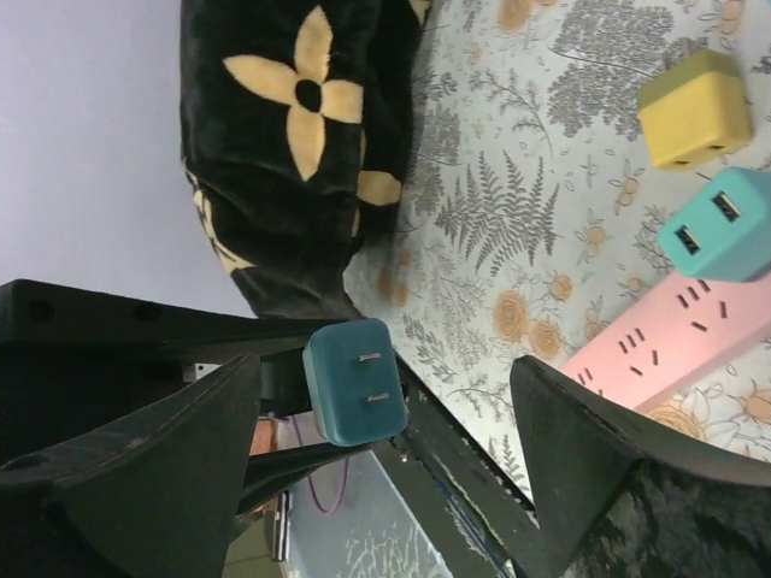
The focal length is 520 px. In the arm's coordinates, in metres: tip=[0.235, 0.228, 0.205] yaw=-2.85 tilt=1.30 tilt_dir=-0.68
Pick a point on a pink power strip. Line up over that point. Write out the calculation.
Pink power strip: pixel (705, 325)
Spot straight below the gripper: (745, 342)
Error right in the picture: about -0.016 m
Error up in the picture: about 0.007 m
Picture right, in the arm's axes = (cos(yaw), sin(yaw)) = (cos(-2.85), sin(-2.85)) = (-0.958, -0.287)
Picture up, in the arm's axes = (-sin(yaw), cos(yaw)) = (0.287, -0.958)
Move = error right * picture right + error up * picture up = -0.016 * (-0.958, -0.287) + 0.007 * (0.287, -0.958) = (0.017, -0.002) m
Target = tip + move = (0.235, 0.228) + (0.017, -0.002) = (0.252, 0.226) m
Distance to move = sqrt(0.017^2 + (-0.002)^2) = 0.017 m
Lined up before moving (within 0.02 m)? 0.017 < 0.02, so yes
